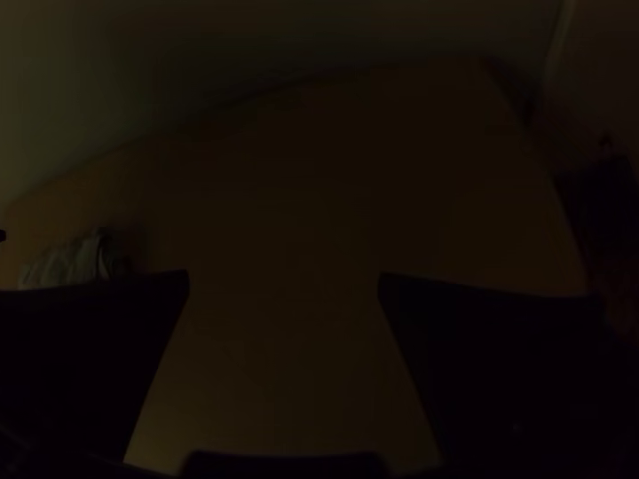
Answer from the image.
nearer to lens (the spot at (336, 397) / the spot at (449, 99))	spot at (336, 397)
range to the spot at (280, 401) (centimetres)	28.3
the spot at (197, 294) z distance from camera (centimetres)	34.0
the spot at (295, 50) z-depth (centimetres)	38.7
